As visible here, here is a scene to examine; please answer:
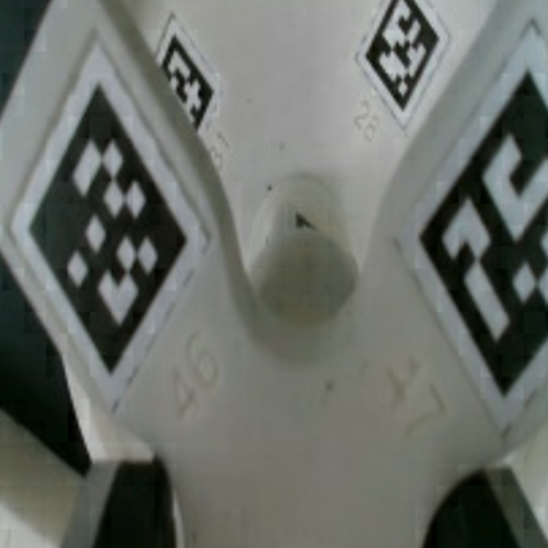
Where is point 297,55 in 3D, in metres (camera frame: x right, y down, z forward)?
(0.009, -0.049, 0.171)

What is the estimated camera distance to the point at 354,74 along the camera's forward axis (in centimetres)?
17.1

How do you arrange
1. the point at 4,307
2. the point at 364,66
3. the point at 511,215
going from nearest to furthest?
the point at 511,215, the point at 364,66, the point at 4,307

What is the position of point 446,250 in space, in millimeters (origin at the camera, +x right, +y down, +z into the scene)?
(25, -2, 62)

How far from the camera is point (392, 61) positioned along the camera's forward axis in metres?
0.17

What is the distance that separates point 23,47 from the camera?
17.6cm

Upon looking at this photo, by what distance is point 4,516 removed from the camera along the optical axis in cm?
17.8

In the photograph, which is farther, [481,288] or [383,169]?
[383,169]

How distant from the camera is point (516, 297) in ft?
0.21

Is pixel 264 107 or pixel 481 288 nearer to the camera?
pixel 481 288

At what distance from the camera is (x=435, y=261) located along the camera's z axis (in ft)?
0.20

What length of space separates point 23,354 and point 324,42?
6.21 inches

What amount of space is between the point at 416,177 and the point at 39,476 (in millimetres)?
186

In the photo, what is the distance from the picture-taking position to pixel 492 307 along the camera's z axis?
0.207ft

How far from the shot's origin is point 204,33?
0.564ft

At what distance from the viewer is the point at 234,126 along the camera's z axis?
17.7cm

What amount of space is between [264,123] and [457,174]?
0.12 metres

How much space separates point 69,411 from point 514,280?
0.639 ft

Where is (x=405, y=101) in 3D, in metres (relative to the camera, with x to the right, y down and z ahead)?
(0.052, -0.039, 0.171)

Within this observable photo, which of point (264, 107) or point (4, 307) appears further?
point (4, 307)

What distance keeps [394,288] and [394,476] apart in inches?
0.70

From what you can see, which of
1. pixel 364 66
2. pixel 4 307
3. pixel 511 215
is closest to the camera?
pixel 511 215
